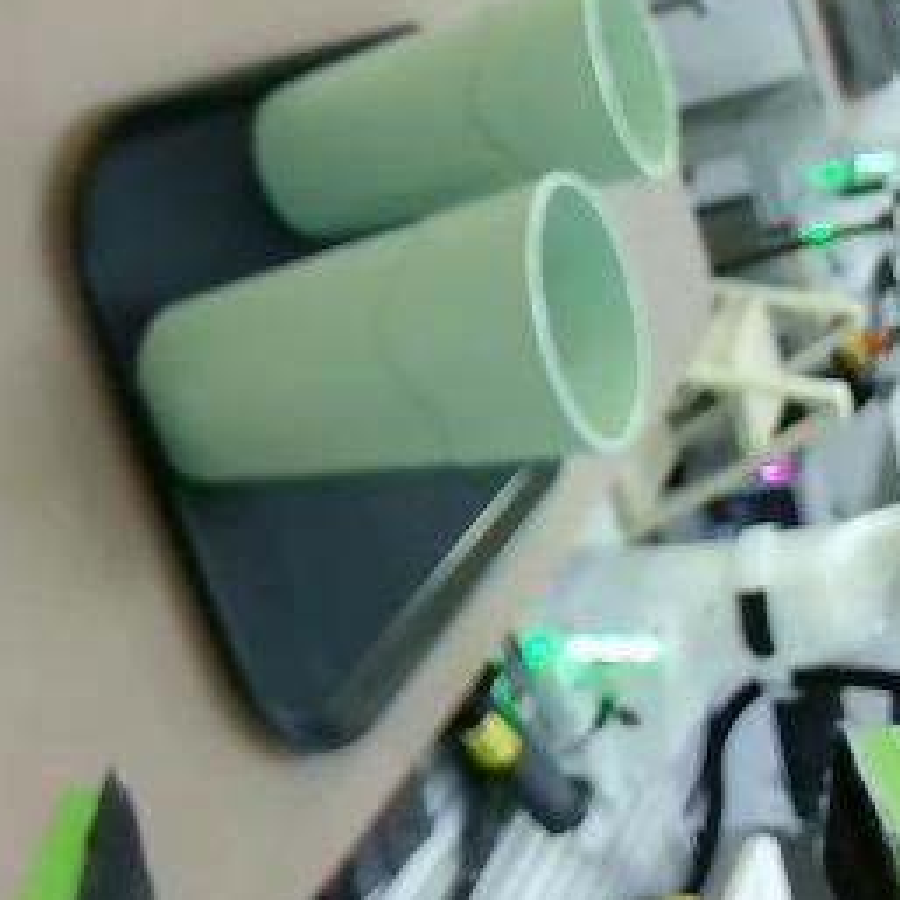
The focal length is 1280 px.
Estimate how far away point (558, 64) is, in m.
0.449
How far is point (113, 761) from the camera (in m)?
0.398
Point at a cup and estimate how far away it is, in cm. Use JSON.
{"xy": [453, 113], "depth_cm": 47.6}
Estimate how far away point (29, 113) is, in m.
0.422
